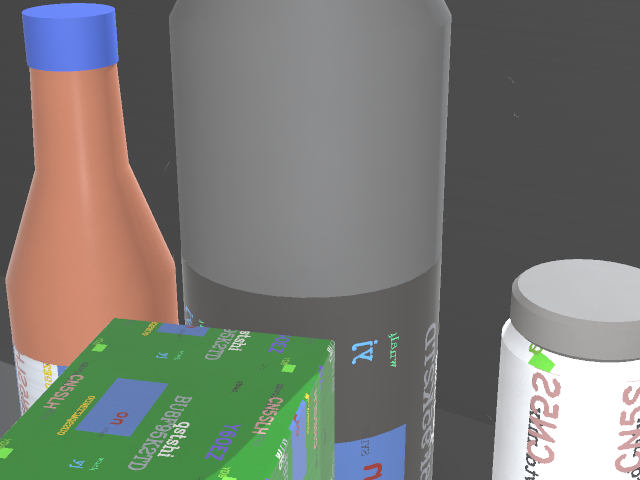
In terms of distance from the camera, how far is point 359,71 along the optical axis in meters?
0.300

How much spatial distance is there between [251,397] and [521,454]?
0.155 m

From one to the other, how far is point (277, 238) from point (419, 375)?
73mm

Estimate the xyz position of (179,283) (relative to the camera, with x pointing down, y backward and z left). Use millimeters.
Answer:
(39, -969, 127)

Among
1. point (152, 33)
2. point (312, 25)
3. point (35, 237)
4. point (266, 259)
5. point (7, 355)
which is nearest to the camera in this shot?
point (312, 25)

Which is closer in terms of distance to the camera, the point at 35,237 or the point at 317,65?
the point at 317,65

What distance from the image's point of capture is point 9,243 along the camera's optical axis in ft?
3.552

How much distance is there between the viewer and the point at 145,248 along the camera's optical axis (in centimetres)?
37.0

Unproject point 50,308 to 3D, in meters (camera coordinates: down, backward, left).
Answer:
(0.023, -0.360, 0.091)

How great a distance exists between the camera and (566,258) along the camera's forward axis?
0.753 m

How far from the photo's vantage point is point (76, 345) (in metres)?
0.363

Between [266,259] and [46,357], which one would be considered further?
[46,357]

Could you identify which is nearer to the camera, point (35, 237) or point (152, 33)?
point (35, 237)

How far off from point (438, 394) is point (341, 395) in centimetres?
52.7

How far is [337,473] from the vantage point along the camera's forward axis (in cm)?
34.6

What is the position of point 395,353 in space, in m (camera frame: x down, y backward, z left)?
(0.036, -0.340, -0.024)

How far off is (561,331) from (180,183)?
13.5cm

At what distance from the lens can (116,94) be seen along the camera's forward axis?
0.359m

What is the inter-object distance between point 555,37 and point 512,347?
0.383 metres

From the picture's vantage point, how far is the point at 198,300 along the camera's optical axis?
0.344m

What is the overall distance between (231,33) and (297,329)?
0.091m

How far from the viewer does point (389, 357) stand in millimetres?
339

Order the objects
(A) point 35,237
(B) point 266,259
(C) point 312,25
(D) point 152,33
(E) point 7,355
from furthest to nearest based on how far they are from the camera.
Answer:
(D) point 152,33 > (E) point 7,355 > (A) point 35,237 > (B) point 266,259 > (C) point 312,25
